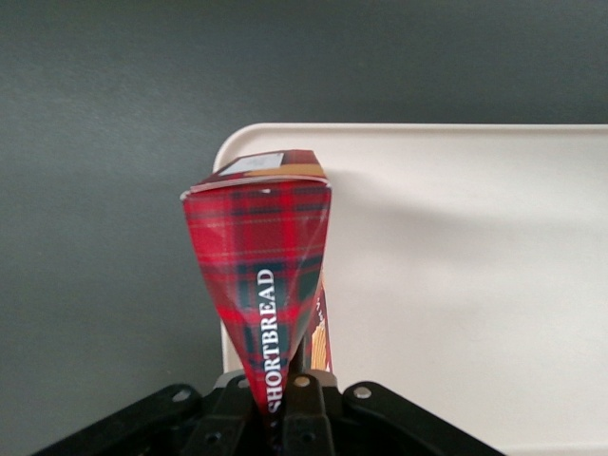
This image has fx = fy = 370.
From this vantage point, how far off is the red cookie box at (266, 284)? -> About 4.1 in
Of the point at (100, 433) and the cream-white tray at (475, 284), which sits deeper in the scene? -> The cream-white tray at (475, 284)
Report the depth value at the point at (161, 124). -> About 9.6 in
